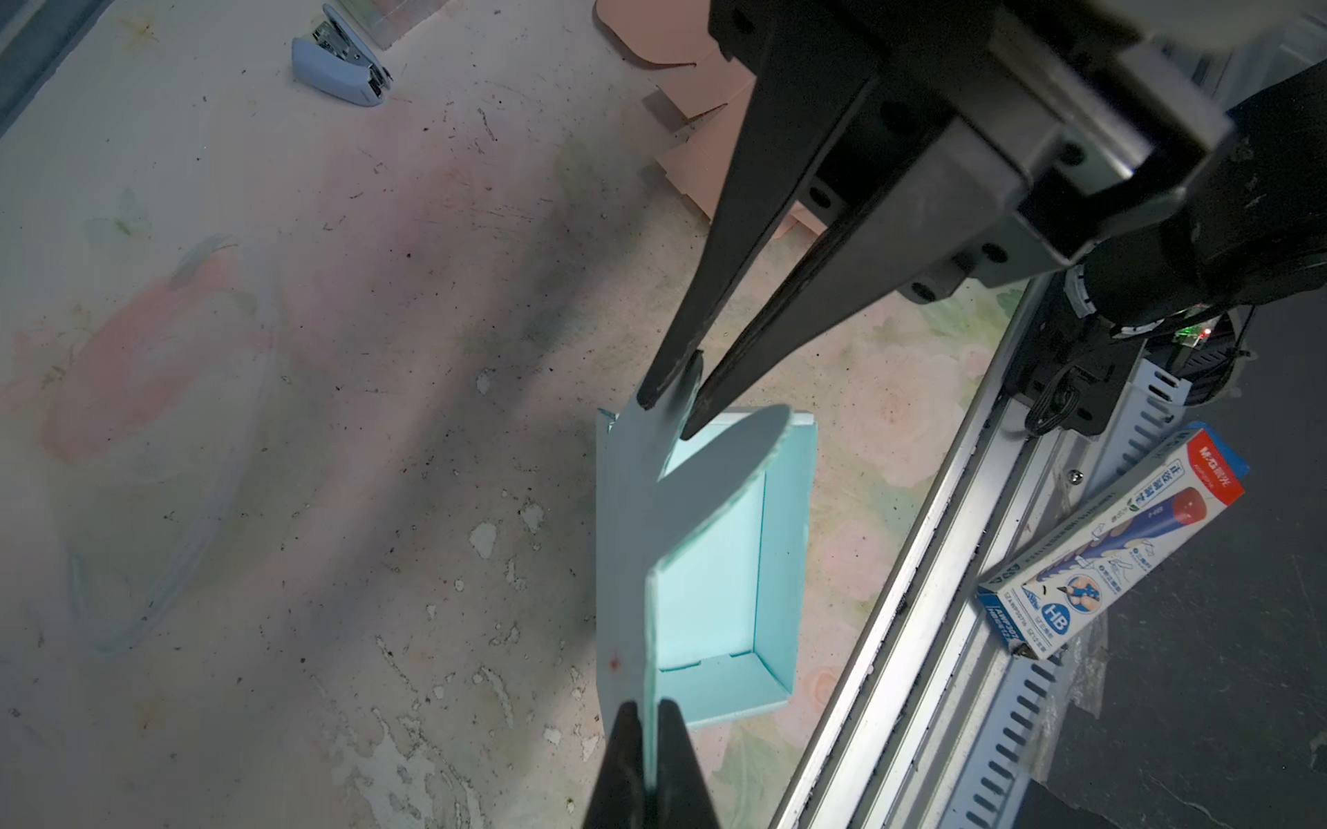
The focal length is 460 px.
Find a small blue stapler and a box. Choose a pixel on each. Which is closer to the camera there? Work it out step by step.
Small blue stapler: at (338, 67), depth ≈ 33.3 cm
Box: at (1066, 579), depth ≈ 30.2 cm
Compare the depths: 30.2 < 33.3
Closer: box
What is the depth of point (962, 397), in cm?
33.5
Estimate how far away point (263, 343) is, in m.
0.332
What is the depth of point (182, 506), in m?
0.317
